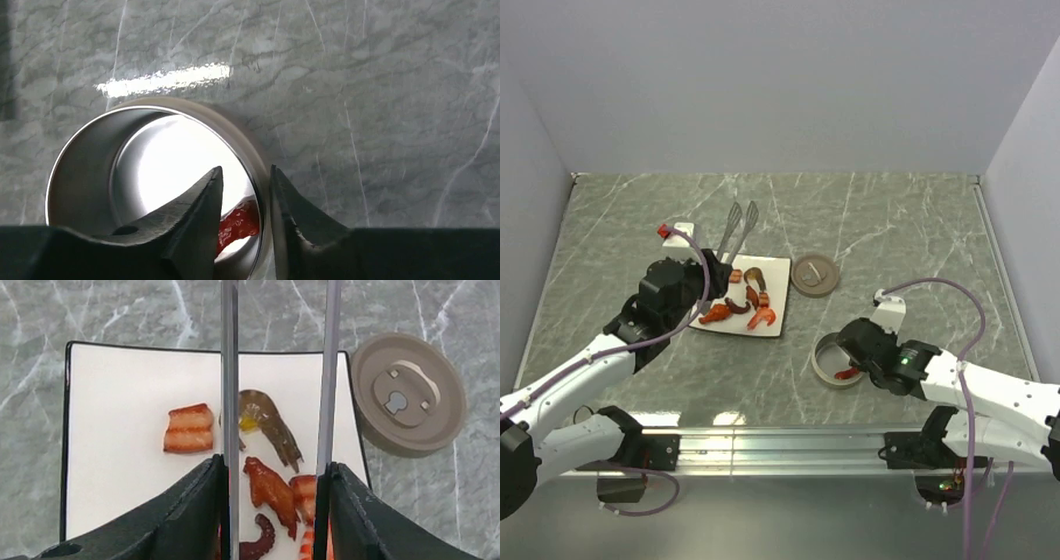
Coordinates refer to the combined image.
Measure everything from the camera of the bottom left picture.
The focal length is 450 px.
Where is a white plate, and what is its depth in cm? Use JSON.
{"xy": [112, 403], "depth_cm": 30.5}
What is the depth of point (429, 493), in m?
0.38
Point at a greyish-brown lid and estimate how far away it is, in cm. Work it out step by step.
Location: (408, 394)
Edge pixels: (394, 332), (424, 455)
Size in pixels = √((424 - 394)² + (455 - 332)²) = 127 px
True size ≈ 11.7 cm
Distance = focal length × true size / size in pixels = 450 × 11.7 / 127 = 41.5 cm
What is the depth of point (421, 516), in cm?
36.7
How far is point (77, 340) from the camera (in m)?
0.34
